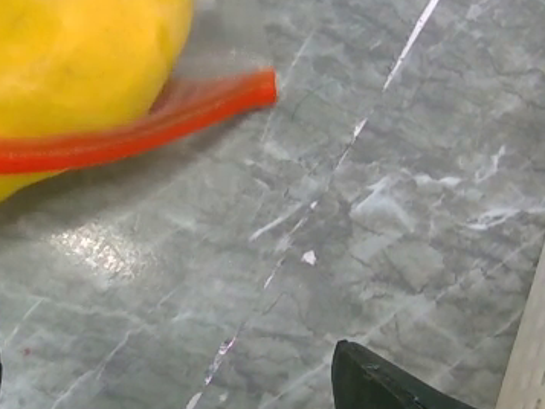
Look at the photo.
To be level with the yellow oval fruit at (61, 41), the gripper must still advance 8.5 centimeters.
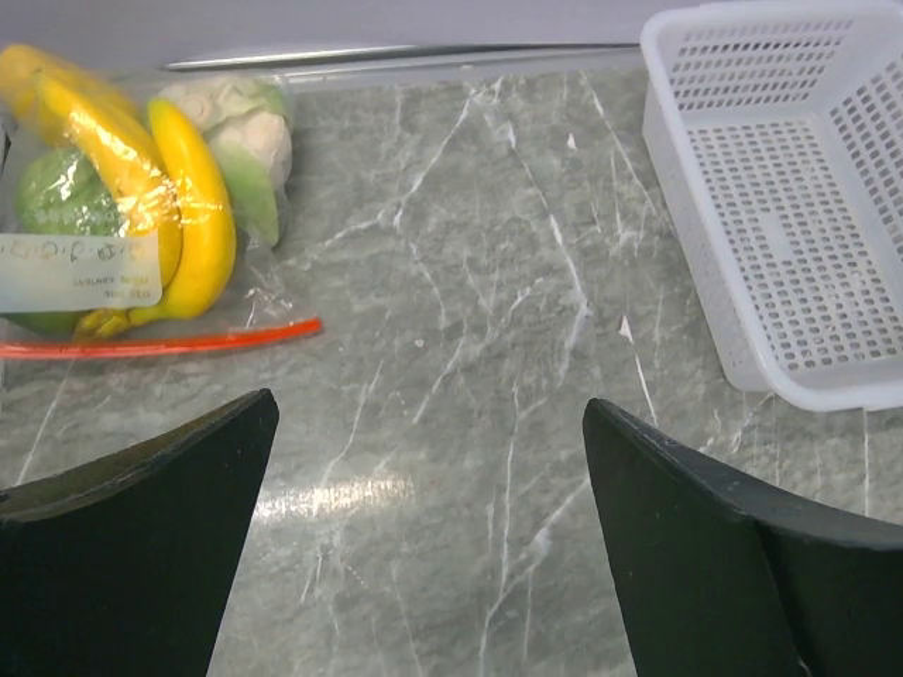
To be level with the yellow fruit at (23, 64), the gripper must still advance 30.9 centimeters.
